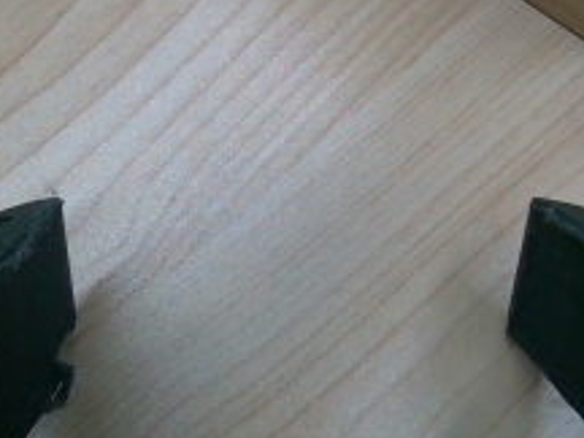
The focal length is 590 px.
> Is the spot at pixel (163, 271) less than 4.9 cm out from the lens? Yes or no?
no
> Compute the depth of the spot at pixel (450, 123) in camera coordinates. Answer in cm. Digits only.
12.3
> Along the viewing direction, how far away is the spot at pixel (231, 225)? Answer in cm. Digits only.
10.9
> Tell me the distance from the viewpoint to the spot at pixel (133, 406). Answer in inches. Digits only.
3.6
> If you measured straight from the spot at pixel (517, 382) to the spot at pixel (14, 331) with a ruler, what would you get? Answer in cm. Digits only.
7.9
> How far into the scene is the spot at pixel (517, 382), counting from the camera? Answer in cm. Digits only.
9.9
